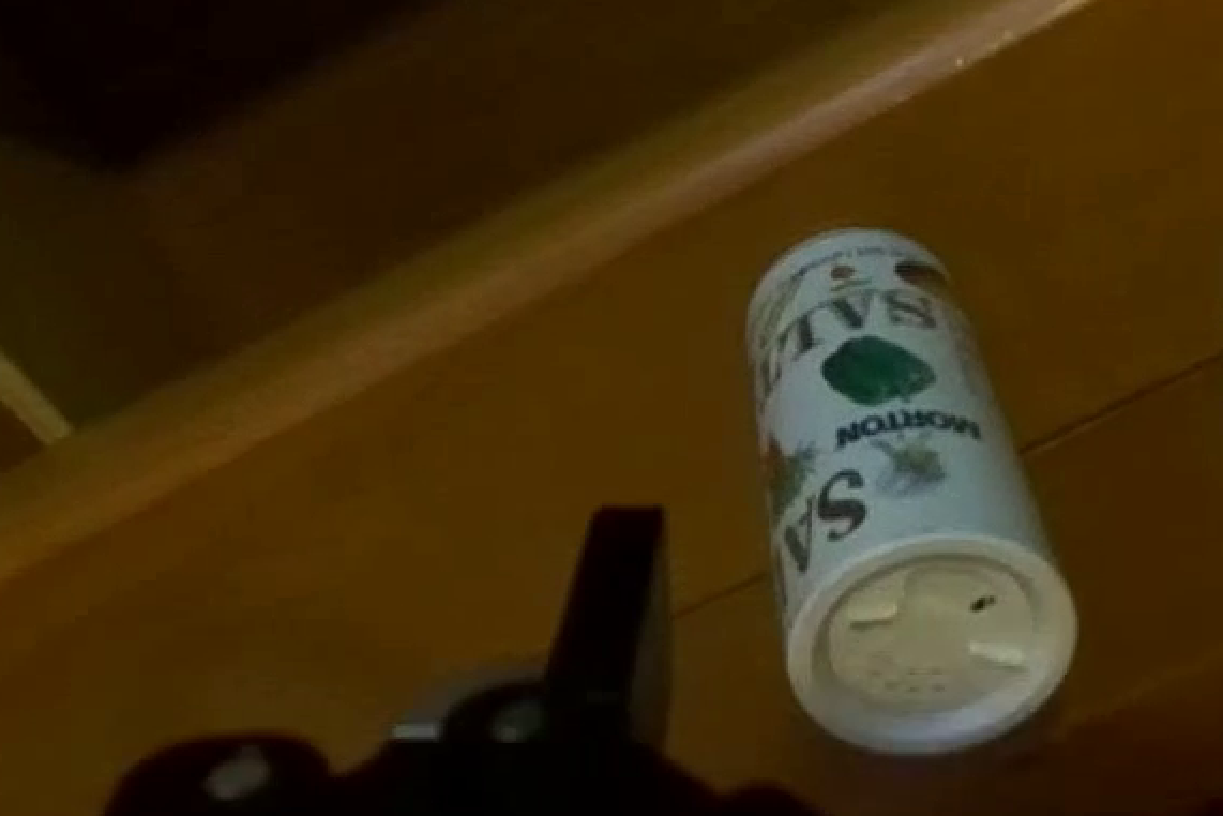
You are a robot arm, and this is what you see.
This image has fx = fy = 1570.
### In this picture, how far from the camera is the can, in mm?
213 mm.

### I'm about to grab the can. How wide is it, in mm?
37 mm.

